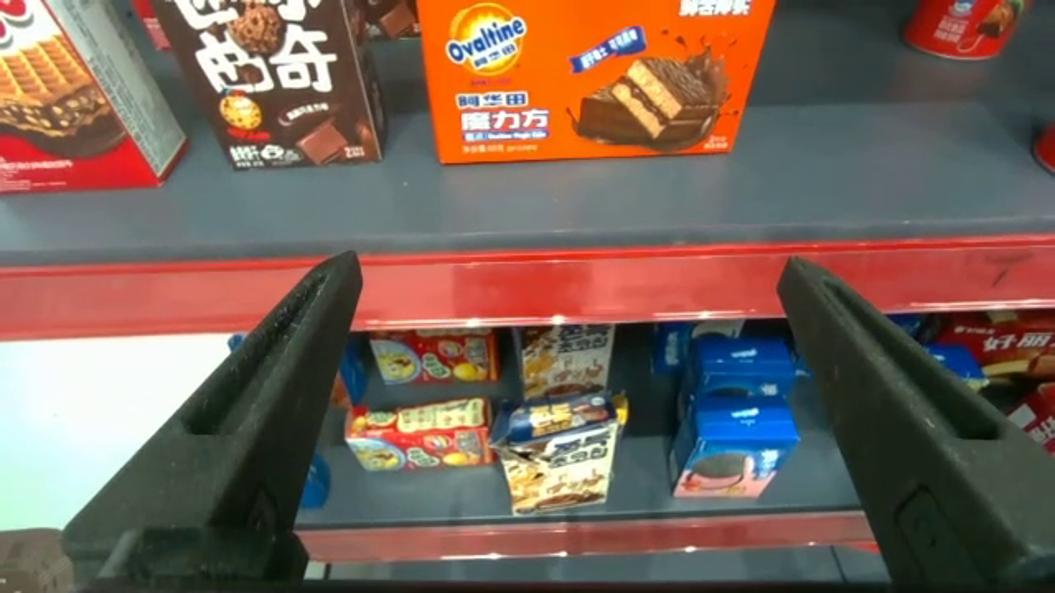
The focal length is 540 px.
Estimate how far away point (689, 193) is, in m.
0.297
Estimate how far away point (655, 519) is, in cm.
59.0
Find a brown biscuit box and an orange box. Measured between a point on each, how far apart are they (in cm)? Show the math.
Brown biscuit box: pixel (272, 56), depth ~ 26.8 cm
Orange box: pixel (584, 79), depth ~ 28.1 cm
Gap in the image plane ~ 15.8 cm
Depth gap = 28.1 - 26.8 = 1.3 cm
Straight-line distance = sqrt(gap in the image plane**2 + depth gap**2) = sqrt(15.8**2 + 1.3**2) = 15.9 cm
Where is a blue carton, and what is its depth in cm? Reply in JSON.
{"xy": [737, 434], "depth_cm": 51.1}
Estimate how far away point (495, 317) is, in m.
0.286
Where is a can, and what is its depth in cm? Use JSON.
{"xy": [958, 30], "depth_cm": 38.0}
